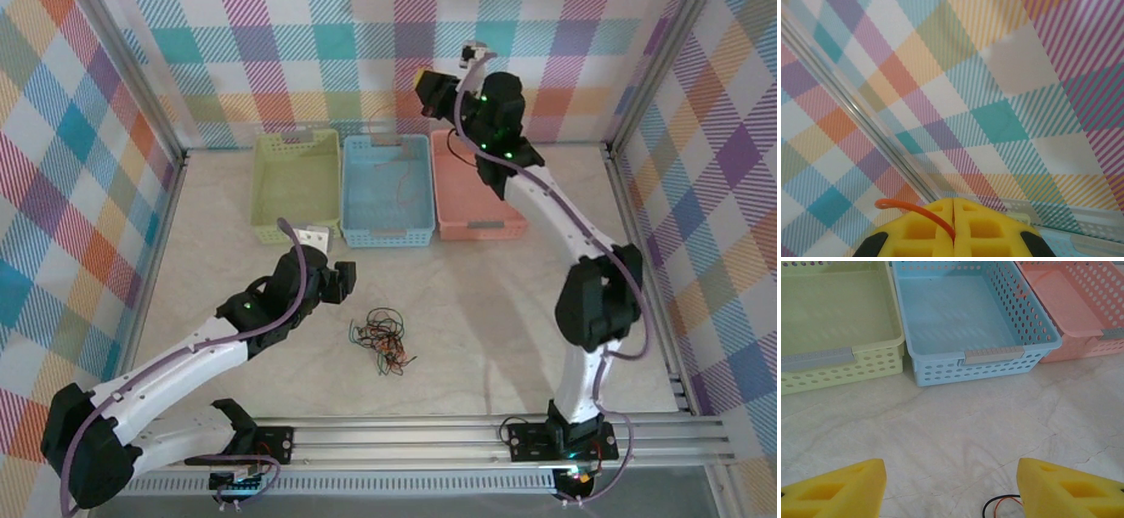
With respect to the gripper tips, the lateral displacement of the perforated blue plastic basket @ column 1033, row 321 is thirteen centimetres to the right.
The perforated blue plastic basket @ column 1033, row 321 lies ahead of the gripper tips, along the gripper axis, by twenty-eight centimetres.
